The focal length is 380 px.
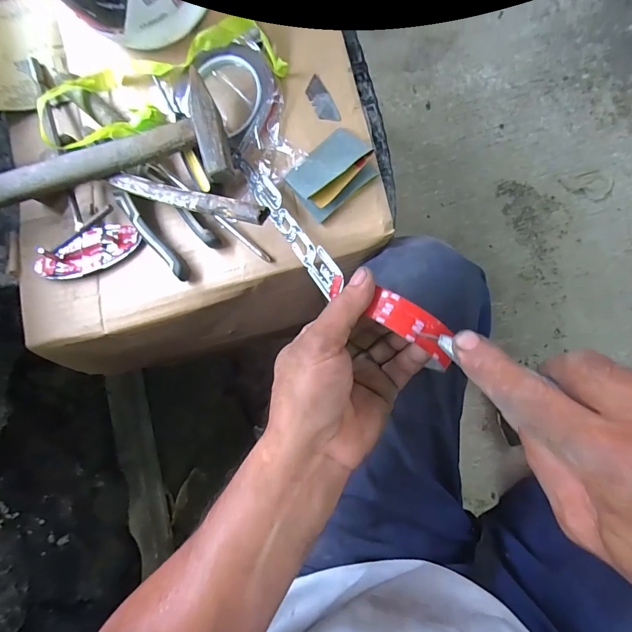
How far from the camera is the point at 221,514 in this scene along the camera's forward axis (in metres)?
0.233

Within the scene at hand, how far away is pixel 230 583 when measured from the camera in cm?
21.9

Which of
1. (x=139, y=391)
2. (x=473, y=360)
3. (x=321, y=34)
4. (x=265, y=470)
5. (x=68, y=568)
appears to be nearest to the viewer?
(x=473, y=360)

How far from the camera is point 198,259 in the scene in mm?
363

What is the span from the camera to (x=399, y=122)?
0.822 m

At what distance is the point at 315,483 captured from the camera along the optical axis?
222mm

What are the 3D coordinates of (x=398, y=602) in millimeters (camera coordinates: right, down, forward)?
(61, 214, 285)

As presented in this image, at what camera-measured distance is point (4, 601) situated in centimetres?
51.3

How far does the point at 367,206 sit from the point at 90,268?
27.3 cm

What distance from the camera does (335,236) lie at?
1.111 feet

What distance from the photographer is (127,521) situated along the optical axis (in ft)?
2.387

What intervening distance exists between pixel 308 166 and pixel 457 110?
0.638 m

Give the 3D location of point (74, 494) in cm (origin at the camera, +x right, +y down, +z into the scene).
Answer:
(-41.3, 30.5, 65.2)

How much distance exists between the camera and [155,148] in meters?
0.342

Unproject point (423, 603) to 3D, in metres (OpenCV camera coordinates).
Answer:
(0.082, 0.218, 0.289)

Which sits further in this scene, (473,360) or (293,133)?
(293,133)

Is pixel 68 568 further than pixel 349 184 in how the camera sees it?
Yes

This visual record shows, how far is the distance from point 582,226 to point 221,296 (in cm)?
75.8

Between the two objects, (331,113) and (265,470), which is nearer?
(265,470)

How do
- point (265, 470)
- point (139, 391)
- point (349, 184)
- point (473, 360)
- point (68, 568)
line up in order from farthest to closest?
1. point (139, 391)
2. point (68, 568)
3. point (349, 184)
4. point (265, 470)
5. point (473, 360)

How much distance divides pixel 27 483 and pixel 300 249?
61.1 centimetres

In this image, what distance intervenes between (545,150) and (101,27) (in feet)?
2.642

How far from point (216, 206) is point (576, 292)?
28.98 inches
